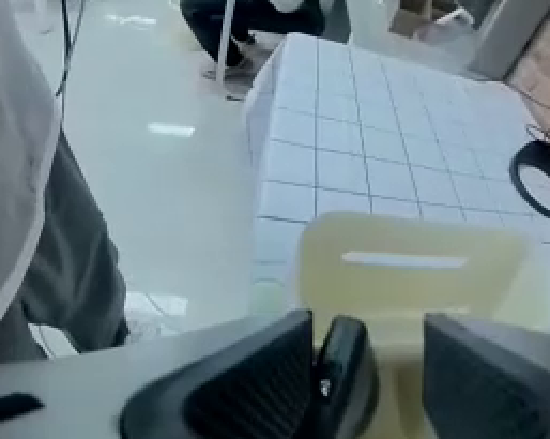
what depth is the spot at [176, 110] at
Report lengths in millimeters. 1385 millimeters.
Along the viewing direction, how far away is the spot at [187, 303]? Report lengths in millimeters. 990 millimeters.
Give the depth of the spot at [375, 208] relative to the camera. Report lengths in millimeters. 384 millimeters.
